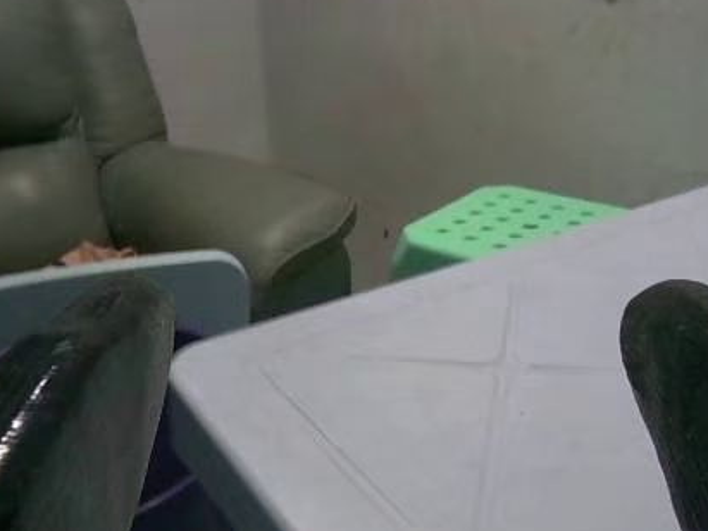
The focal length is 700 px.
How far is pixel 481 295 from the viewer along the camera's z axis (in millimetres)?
378

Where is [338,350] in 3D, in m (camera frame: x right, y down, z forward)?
(-0.008, 0.040, 0.326)

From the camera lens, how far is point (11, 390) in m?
0.065

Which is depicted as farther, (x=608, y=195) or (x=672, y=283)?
(x=608, y=195)

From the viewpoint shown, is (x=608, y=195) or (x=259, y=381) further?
(x=608, y=195)

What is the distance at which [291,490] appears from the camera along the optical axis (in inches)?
9.63

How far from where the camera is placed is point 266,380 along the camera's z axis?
304 mm

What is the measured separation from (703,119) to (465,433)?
74.8cm

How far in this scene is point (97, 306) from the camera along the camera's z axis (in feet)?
0.283

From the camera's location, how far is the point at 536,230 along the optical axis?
849mm

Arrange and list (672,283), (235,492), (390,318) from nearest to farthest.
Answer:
(672,283), (235,492), (390,318)

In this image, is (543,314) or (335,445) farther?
(543,314)

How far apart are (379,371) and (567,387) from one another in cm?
8.1

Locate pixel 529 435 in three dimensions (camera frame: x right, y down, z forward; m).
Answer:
(0.068, 0.066, 0.271)

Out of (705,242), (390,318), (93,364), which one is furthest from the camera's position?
(705,242)

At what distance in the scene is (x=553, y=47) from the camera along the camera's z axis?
99.6cm

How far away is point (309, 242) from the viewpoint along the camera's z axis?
0.936 metres

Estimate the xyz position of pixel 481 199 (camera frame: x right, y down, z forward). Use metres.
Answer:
(0.167, -0.088, 0.932)

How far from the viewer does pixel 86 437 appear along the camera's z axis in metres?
0.069

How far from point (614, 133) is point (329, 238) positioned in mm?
413

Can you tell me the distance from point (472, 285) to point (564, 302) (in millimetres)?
49

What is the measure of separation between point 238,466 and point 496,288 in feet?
0.618

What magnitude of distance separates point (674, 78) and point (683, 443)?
90.5 cm
